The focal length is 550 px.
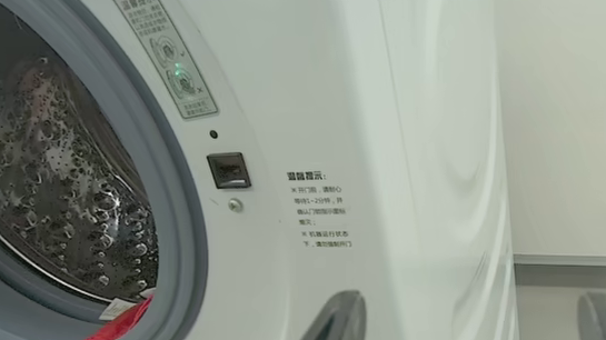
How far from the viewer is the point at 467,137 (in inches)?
19.33

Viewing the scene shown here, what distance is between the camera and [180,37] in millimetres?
327

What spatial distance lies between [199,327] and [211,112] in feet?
0.511

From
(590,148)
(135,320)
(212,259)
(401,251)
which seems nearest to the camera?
(401,251)

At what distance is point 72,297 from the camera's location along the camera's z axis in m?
0.549

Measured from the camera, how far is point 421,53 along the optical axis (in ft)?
1.219

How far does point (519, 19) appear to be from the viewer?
0.817 meters

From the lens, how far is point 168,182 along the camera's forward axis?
360 mm

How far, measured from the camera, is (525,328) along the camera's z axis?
84.0 cm

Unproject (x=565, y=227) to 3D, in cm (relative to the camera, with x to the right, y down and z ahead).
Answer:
(43.4, 8.4, 86.7)

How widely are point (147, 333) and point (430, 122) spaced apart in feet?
0.829

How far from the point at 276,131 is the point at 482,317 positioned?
326mm

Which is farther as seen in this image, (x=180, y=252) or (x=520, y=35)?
(x=520, y=35)

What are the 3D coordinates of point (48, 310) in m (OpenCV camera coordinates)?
(-0.226, 0.129, 0.540)

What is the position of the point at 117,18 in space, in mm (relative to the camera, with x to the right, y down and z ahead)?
(-93, -75, 342)

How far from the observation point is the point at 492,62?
2.036ft

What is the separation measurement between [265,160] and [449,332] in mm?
199

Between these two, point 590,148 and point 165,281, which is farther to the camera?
point 590,148

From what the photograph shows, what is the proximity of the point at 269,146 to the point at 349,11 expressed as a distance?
0.077 m

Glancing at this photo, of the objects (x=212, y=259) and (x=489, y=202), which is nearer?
(x=212, y=259)

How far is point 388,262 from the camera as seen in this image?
0.299 meters

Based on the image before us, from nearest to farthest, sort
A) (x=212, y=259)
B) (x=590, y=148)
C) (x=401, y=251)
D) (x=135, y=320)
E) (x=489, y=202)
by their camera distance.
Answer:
(x=401, y=251), (x=212, y=259), (x=135, y=320), (x=489, y=202), (x=590, y=148)

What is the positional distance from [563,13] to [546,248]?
0.372 meters
